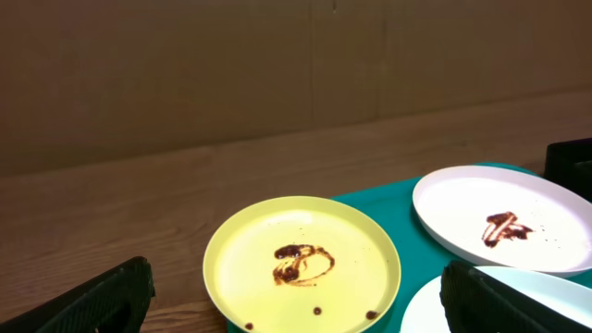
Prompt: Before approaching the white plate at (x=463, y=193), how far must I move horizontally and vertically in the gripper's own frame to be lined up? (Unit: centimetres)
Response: Go 21.5 centimetres right and 12.9 centimetres down.

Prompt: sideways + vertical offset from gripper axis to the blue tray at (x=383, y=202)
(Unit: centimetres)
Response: Move the gripper 11.2 centimetres right and 14.0 centimetres down.

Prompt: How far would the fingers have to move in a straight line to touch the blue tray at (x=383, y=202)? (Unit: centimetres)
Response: Looks like 31.6 centimetres.

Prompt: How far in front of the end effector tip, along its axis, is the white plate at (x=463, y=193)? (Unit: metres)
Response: About 0.261 metres along the axis.

